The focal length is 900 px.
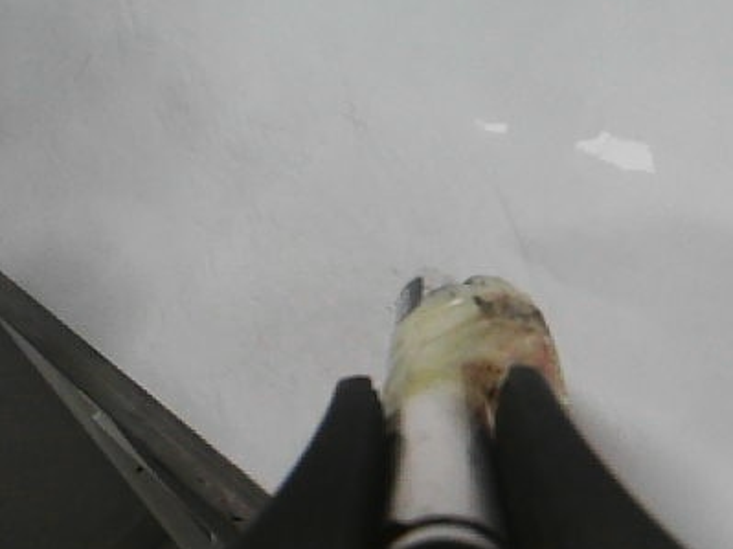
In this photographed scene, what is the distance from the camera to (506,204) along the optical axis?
251 mm

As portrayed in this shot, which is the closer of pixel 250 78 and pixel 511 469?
pixel 511 469

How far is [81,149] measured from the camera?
408 mm

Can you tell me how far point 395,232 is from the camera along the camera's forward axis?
282 millimetres

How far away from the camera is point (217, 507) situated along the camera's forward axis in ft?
1.163

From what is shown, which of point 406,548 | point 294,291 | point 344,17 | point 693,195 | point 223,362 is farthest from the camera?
point 223,362

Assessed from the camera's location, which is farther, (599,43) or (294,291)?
(294,291)

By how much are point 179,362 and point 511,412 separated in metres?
0.292

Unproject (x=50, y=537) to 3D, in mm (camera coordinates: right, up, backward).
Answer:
(-402, -333, -1228)

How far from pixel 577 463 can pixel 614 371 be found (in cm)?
14.7

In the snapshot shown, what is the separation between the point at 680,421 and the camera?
0.216 m

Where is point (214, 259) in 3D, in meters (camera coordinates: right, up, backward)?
(-0.058, 0.006, -0.351)

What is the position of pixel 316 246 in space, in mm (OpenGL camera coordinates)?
(-17, 9, -308)

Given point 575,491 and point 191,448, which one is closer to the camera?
point 575,491

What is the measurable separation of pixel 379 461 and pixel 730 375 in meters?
0.137

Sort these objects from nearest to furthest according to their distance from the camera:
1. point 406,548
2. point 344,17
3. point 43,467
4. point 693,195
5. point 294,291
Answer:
1. point 406,548
2. point 693,195
3. point 344,17
4. point 294,291
5. point 43,467

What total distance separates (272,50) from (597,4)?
13.0cm

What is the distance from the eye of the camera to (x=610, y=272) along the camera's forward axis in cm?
22.8

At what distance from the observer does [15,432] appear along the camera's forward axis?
113.3 cm

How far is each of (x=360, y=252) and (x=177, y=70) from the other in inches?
4.69

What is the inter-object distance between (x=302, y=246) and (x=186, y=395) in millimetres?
97

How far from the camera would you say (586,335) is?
0.234m

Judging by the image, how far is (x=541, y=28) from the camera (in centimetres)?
23.8
